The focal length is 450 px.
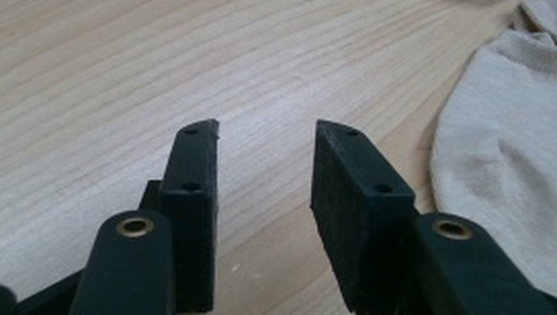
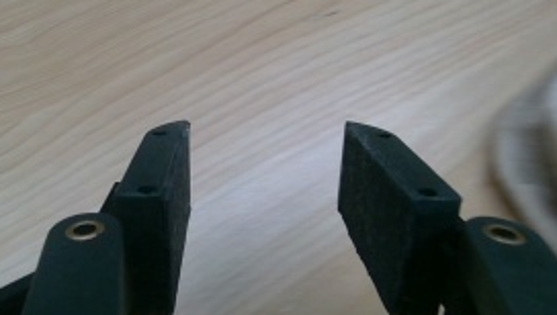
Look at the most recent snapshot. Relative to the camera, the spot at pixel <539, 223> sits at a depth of 170 millimeters.
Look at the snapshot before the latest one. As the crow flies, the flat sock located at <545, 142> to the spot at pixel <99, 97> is 184 millimeters.
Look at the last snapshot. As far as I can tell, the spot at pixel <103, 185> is 166 millimeters from the camera.
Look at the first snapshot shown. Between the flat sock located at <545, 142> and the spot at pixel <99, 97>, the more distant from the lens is the flat sock located at <545, 142>.
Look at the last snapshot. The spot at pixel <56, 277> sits 58 millimeters from the camera.
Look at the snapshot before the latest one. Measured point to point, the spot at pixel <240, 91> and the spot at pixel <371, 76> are 60 millimeters apart.
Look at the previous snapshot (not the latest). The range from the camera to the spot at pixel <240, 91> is 178 millimeters.
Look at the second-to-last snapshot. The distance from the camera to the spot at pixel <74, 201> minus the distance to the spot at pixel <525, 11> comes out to -95 millimeters.
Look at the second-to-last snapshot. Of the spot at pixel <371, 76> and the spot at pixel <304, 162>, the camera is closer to the spot at pixel <304, 162>.
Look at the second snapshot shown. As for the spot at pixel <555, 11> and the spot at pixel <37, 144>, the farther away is the spot at pixel <555, 11>.
